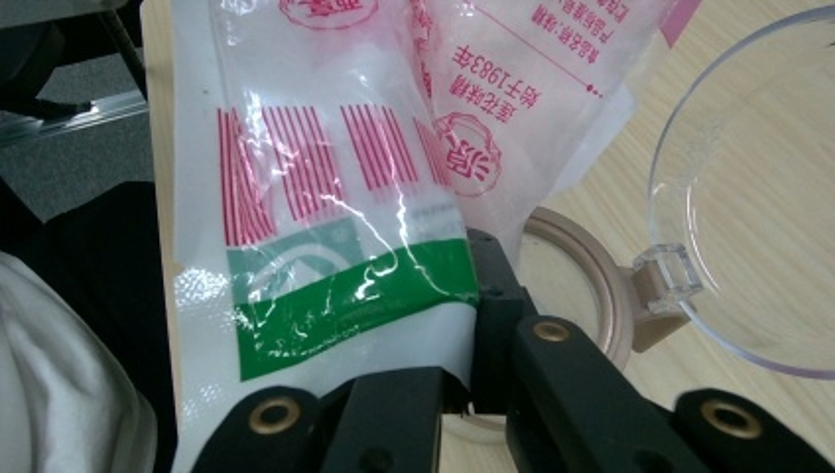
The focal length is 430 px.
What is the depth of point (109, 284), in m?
0.33
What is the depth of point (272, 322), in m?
0.08
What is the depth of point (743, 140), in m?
0.29
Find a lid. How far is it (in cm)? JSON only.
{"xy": [743, 164], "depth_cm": 27.7}
